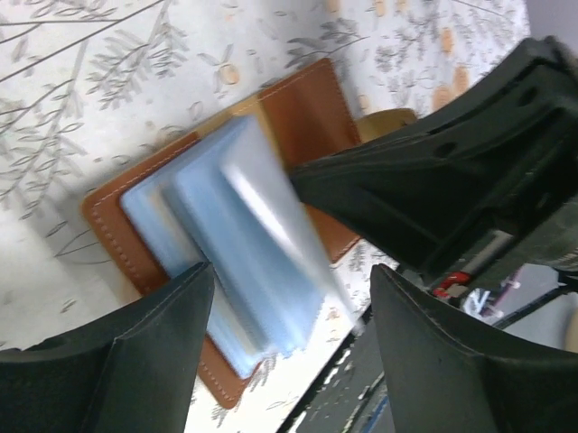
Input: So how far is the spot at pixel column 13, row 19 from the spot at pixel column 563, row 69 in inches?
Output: 7.4 inches.
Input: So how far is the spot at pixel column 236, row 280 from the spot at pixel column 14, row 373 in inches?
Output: 4.0 inches.
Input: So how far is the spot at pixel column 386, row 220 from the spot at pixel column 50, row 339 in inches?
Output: 5.8 inches.
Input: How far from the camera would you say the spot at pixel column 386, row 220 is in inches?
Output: 7.4 inches.
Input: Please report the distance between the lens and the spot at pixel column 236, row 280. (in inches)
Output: 5.7 inches.
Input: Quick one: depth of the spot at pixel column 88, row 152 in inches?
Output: 5.6 inches.
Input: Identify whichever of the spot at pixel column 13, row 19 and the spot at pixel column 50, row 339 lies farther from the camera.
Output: The spot at pixel column 13, row 19.
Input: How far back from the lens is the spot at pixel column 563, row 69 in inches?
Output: 5.4 inches.
